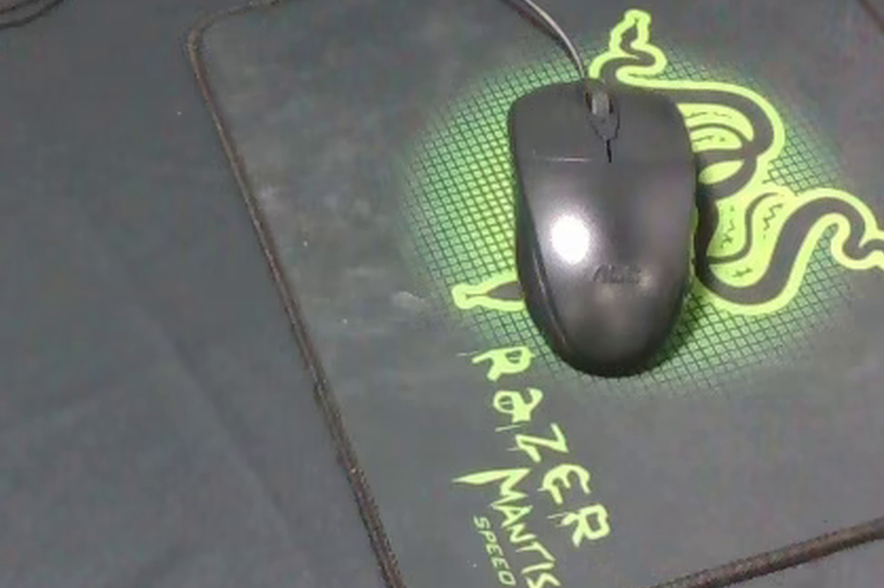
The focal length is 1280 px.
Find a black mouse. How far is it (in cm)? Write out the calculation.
Position in the image: (605, 170)
Edge pixels: (517, 233), (694, 222)
Span in the image = sqrt((694 - 517)^2 + (233 - 222)^2) = 177 px
Real span: about 5.3 cm
Depth = focal length * real span / span in the image = 1280 * 5.3 / 177 = 38.3 cm
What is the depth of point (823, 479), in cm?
38.2
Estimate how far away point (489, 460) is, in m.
0.390
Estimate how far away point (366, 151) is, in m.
0.457
